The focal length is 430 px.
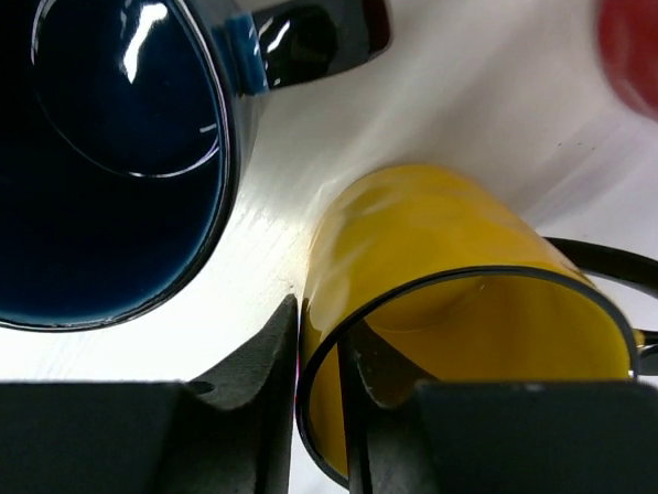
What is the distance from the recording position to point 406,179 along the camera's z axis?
0.501ft

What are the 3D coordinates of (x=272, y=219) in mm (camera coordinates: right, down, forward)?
(-23, -11, 177)

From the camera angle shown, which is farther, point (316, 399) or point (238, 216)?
point (238, 216)

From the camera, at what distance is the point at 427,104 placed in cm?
15.8

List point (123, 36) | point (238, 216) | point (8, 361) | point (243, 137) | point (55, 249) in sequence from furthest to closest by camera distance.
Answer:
point (8, 361) → point (238, 216) → point (123, 36) → point (55, 249) → point (243, 137)

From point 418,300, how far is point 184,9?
0.15m

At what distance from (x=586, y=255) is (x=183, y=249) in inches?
5.02

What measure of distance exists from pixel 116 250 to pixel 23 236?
0.02 metres

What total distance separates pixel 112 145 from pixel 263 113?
0.187 feet

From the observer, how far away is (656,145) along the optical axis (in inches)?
6.62

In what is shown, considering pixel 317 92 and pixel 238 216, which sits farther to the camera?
pixel 238 216

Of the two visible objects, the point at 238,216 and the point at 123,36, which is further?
the point at 238,216

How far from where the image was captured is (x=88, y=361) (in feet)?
0.69

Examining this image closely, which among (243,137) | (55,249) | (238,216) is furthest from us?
(238,216)

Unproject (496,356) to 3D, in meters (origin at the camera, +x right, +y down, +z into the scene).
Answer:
(0.061, 0.040, 0.157)

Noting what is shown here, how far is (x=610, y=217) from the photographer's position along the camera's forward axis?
0.18 meters

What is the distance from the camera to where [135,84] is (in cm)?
14.8

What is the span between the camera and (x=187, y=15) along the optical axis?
0.223 feet

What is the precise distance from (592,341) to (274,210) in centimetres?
11.8

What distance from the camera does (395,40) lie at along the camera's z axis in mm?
147

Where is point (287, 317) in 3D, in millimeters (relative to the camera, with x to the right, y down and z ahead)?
(-12, 20, 121)

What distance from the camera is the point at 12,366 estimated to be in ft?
0.69

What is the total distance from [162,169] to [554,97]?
14.8 centimetres
